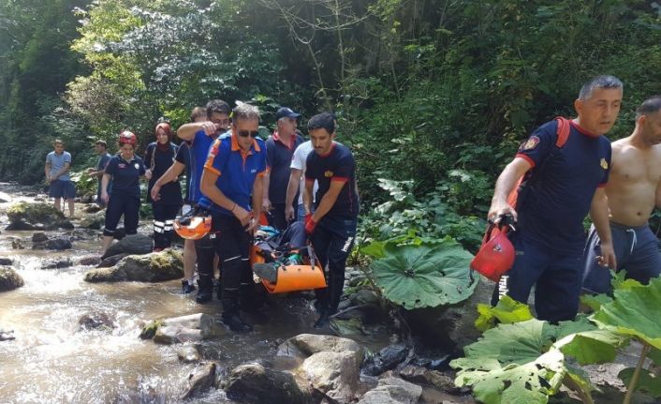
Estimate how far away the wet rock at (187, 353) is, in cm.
444.5
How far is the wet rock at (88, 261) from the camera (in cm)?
800.8
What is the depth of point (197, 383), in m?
4.023
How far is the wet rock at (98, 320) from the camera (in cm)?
511.3
